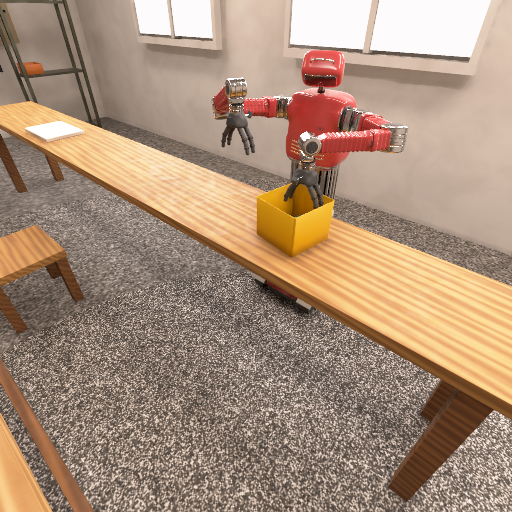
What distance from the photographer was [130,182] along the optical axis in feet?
5.796

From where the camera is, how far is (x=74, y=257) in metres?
2.571

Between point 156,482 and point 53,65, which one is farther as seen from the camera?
point 53,65

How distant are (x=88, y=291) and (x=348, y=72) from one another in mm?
2795

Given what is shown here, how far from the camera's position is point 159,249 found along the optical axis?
2.663m

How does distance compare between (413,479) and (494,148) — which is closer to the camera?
(413,479)

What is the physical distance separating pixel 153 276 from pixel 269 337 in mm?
1024

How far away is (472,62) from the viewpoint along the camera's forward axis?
6.961ft

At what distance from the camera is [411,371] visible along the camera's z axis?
5.819 ft

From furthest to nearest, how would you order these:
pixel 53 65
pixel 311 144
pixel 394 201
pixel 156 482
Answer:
pixel 53 65, pixel 394 201, pixel 156 482, pixel 311 144

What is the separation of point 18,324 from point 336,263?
6.355ft

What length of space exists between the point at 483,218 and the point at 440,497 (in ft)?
7.129

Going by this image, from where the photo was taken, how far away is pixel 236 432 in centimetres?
151.2

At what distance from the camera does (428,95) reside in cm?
248.6

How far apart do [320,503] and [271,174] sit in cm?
328.6

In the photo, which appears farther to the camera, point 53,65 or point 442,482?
point 53,65

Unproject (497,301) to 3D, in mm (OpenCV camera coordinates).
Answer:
(804, 152, 1056)

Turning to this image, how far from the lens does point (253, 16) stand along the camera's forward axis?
10.264ft

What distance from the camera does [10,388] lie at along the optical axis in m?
1.385

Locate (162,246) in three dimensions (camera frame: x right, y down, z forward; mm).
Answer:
(-795, -81, 2697)

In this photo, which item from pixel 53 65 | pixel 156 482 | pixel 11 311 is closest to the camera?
pixel 156 482

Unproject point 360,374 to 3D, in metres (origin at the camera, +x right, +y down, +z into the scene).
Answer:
(0.579, 0.657, 1.757)

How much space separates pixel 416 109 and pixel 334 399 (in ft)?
7.658
